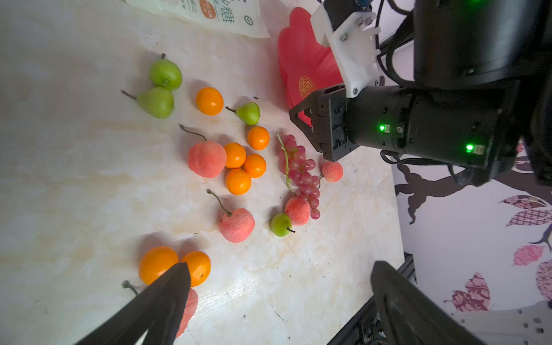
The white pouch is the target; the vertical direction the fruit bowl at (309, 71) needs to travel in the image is up.
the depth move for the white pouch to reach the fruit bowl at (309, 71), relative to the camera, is farther
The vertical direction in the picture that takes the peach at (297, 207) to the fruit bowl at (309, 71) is up.
